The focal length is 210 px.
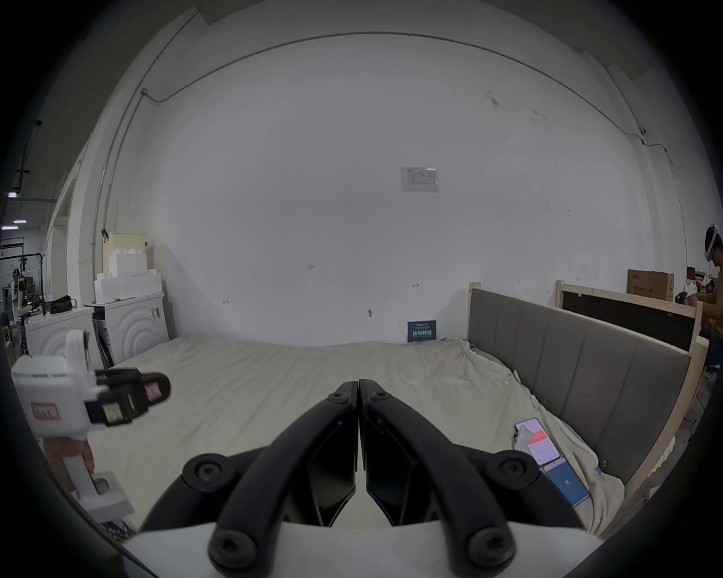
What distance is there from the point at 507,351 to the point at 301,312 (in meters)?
1.106

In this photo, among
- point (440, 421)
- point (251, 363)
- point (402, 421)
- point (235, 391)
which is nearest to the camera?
point (402, 421)

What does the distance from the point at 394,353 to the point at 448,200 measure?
94.4 cm

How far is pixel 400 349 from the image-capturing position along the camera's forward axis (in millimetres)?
1087

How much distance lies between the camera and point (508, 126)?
41.24 inches

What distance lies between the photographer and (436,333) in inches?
49.07

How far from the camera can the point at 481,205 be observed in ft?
3.770

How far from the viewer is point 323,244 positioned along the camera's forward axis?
1.217 m

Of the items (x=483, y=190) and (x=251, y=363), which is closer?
(x=251, y=363)

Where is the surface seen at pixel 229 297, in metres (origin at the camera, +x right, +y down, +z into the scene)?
(-0.895, 0.056, 1.276)

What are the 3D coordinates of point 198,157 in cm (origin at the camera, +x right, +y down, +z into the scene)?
(-131.7, -106.4, 116.6)

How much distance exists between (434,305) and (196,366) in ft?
4.439

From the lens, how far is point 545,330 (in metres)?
0.499

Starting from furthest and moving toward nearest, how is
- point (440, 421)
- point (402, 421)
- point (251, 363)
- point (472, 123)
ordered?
point (472, 123) → point (251, 363) → point (440, 421) → point (402, 421)

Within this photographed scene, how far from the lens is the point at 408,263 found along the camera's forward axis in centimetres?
121.1

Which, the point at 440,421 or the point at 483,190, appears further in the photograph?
the point at 483,190

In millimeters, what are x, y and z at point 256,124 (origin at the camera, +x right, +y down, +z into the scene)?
(-770, -1202, 1128)

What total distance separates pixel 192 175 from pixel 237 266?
914 millimetres

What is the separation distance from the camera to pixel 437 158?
3.699 feet

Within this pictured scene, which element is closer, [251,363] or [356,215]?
[251,363]

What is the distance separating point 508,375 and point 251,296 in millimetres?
1434

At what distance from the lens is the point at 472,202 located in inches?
45.31

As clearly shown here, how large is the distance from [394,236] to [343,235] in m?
0.293
